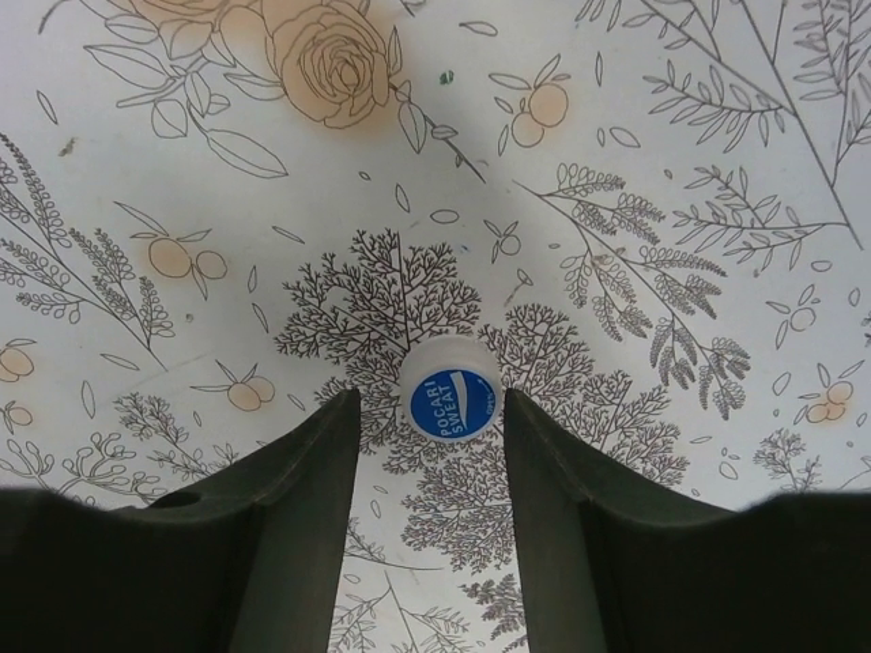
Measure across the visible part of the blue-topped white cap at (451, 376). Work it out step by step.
True size ≈ 3.1 cm
Edge pixels: (451, 335), (451, 441)
Size in pixels = 441 - 335 = 106 px
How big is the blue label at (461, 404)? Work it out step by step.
True size ≈ 2.4 cm
Edge pixels: (411, 404), (494, 404)
Size in pixels = 494 - 411 = 83 px
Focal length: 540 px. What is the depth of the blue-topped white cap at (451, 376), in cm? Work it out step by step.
Depth = focal length × true size / size in pixels = 540 × 3.1 / 106 = 15.8 cm
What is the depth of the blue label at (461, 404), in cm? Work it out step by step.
Depth = focal length × true size / size in pixels = 540 × 2.4 / 83 = 15.6 cm
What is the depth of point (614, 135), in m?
0.136
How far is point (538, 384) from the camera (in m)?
0.171
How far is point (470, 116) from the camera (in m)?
0.131
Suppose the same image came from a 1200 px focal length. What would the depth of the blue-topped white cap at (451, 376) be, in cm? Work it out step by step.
Depth = focal length × true size / size in pixels = 1200 × 3.1 / 106 = 35.1 cm
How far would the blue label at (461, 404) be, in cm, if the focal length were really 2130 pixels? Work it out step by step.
Depth = focal length × true size / size in pixels = 2130 × 2.4 / 83 = 61.6 cm
